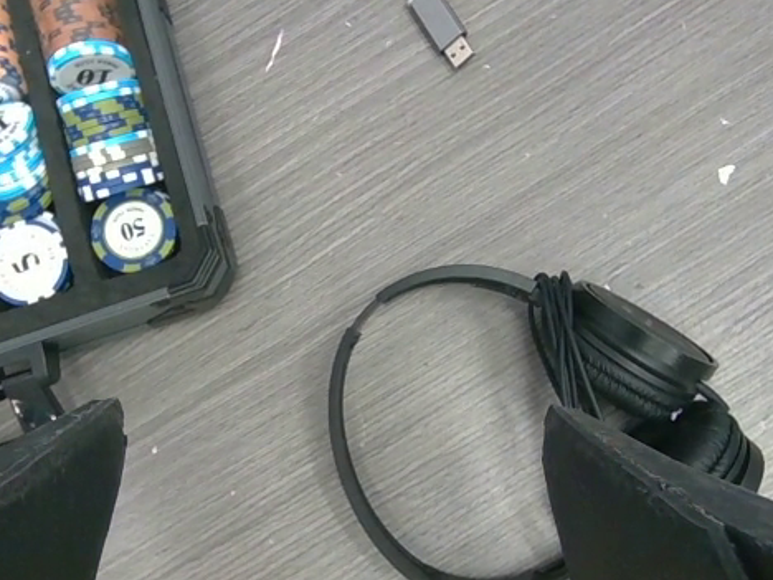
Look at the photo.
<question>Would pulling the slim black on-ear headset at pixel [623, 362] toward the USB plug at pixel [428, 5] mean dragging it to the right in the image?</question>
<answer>No</answer>
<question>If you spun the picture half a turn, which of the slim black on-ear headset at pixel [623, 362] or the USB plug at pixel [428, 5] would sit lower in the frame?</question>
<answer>The USB plug</answer>
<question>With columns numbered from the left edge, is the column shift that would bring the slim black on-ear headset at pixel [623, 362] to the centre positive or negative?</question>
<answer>Negative</answer>
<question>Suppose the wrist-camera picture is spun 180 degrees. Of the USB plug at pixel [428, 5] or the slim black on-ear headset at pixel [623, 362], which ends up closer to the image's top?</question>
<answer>The slim black on-ear headset</answer>
